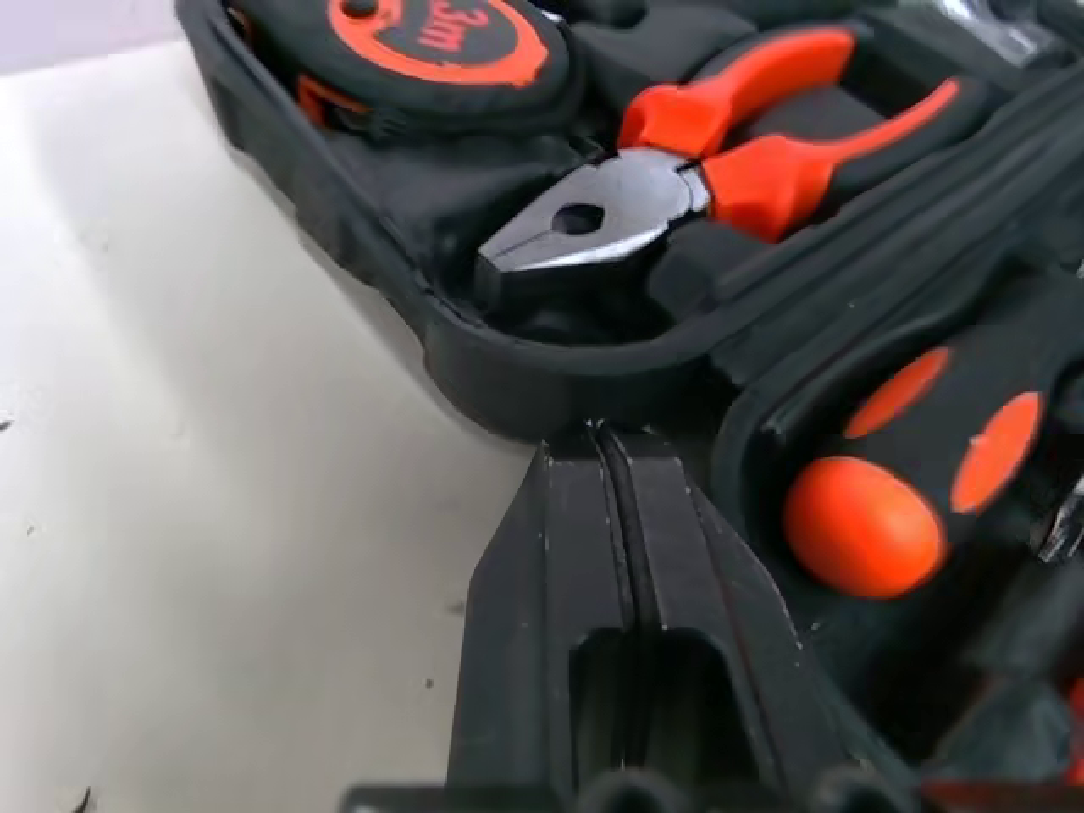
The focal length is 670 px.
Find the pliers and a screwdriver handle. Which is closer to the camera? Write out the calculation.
Pliers: at (712, 170), depth: about 12.3 cm
Screwdriver handle: at (898, 483), depth: about 9.1 cm
Compare the depths: 9.1 < 12.3
Closer to the camera: screwdriver handle
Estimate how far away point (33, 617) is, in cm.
8.7
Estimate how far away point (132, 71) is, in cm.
15.9
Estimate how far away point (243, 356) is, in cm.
11.5
